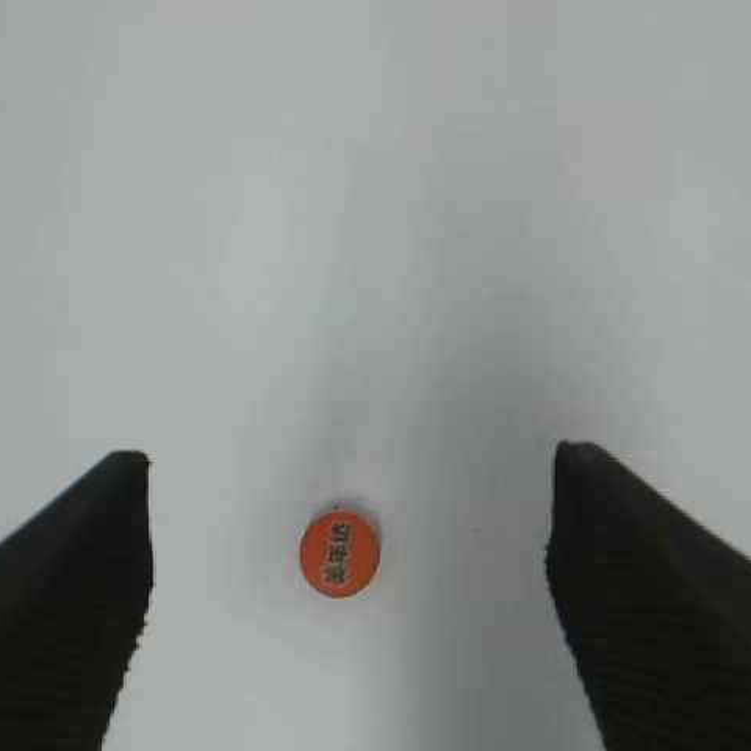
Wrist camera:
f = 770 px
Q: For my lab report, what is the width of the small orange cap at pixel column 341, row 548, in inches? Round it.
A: 1 inch.
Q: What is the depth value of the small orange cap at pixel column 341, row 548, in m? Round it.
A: 0.27 metres.
